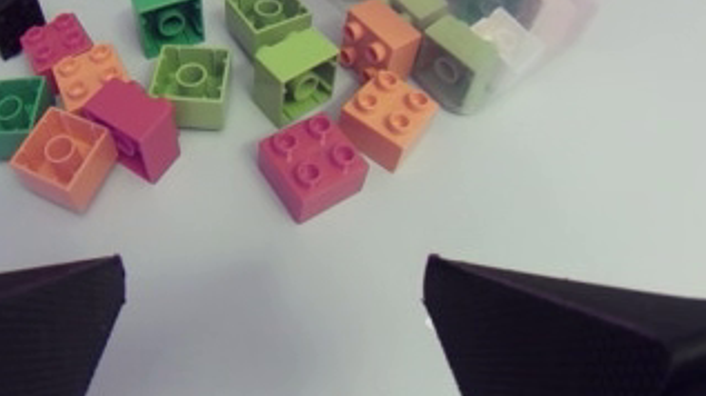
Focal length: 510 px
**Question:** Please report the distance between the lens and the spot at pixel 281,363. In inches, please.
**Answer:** ~6.8 in.

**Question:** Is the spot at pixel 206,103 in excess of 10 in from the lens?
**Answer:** No.

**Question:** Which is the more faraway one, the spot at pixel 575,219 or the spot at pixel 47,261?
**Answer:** The spot at pixel 575,219.

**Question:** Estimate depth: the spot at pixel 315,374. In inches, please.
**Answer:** ~6.8 in.

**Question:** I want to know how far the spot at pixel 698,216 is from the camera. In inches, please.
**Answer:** ~9.3 in.

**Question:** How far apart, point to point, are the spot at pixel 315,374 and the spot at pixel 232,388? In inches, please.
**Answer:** ~1.1 in.

